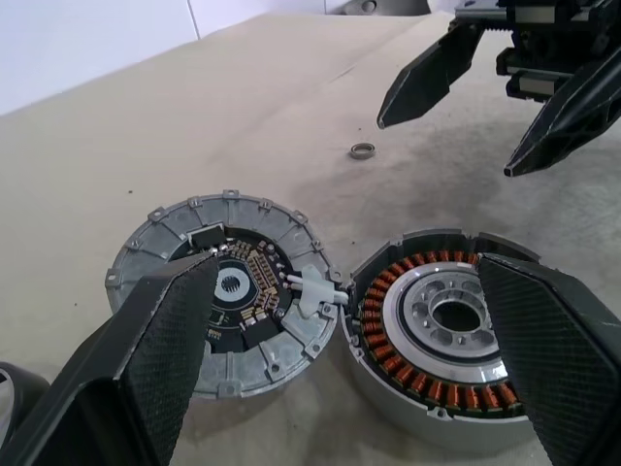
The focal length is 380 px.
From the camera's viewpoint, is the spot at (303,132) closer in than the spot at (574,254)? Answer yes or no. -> No.
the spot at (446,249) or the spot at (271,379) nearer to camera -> The spot at (271,379).
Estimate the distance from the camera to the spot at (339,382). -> Around 14.8 centimetres.
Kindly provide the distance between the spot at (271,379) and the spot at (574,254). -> Around 16.0 centimetres.
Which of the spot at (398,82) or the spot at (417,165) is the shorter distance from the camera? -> The spot at (398,82).
